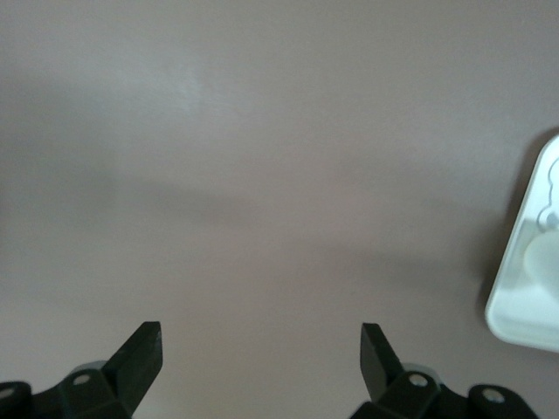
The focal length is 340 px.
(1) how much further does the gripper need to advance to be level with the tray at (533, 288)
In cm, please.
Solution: Along the gripper's pointing direction, the tray at (533, 288) lies ahead of the fingertips by 17.6 cm.
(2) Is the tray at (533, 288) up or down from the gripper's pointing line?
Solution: In the gripper's frame, pointing straight at the tray at (533, 288) requires the gripper to move down.
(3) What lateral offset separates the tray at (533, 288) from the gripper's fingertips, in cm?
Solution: Laterally, the tray at (533, 288) lies away from the gripper tips by 26.6 cm to the right.
